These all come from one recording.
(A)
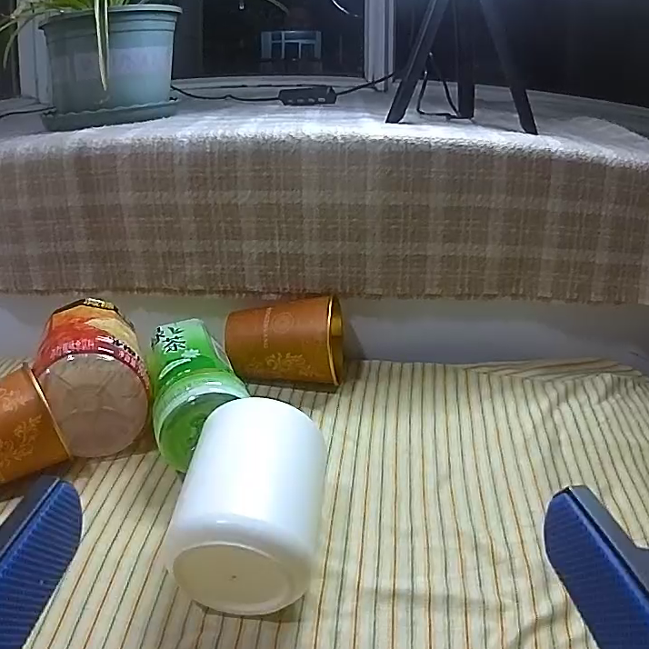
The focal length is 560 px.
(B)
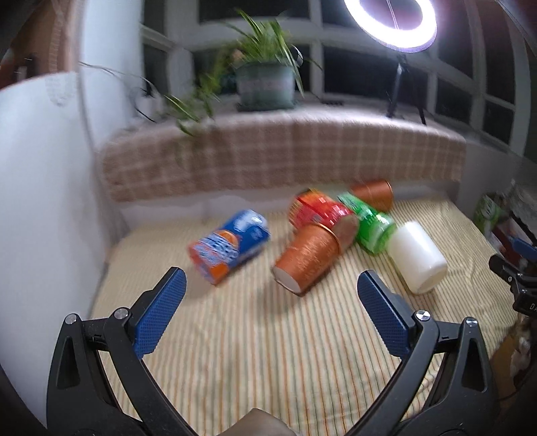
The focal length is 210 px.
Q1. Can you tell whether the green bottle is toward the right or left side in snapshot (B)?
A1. right

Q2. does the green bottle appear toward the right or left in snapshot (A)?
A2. left

